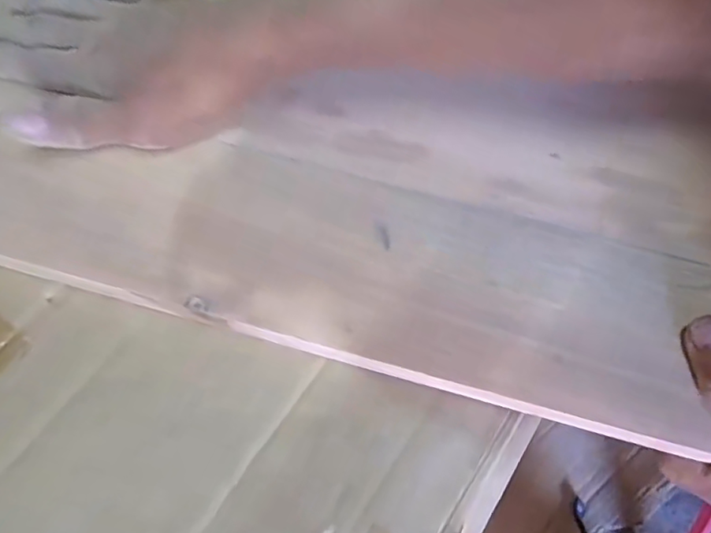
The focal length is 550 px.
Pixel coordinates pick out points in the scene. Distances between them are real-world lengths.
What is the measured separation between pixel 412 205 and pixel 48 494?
191 millimetres

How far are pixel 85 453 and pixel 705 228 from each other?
0.943ft

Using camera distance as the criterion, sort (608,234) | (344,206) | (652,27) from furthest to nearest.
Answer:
(344,206) > (608,234) > (652,27)

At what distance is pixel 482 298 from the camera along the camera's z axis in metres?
0.23

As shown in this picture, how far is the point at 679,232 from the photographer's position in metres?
0.23

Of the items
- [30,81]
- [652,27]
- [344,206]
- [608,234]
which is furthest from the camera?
[30,81]

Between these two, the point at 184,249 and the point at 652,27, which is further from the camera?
the point at 184,249

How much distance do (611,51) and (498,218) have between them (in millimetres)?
82

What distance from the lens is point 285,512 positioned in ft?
0.72

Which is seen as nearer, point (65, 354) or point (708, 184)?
point (708, 184)

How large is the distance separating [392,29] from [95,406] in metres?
0.20

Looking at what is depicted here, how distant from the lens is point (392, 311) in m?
0.24

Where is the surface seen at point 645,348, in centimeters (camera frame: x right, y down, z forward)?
(12.2, 3.4, 21.0)

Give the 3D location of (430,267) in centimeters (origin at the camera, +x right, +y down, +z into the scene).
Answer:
(3.5, 0.1, 24.4)

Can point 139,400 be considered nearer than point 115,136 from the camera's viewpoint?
Yes

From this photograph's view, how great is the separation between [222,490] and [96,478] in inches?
2.03

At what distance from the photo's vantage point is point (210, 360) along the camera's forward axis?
0.26 metres

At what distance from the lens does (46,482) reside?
242 mm

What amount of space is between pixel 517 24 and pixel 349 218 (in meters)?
0.11

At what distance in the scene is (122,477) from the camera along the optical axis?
23.6 centimetres

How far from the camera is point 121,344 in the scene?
0.27 m

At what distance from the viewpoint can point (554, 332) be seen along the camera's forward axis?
0.22 m

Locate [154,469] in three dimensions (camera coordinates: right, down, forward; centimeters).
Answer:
(-7.8, 8.3, 23.6)
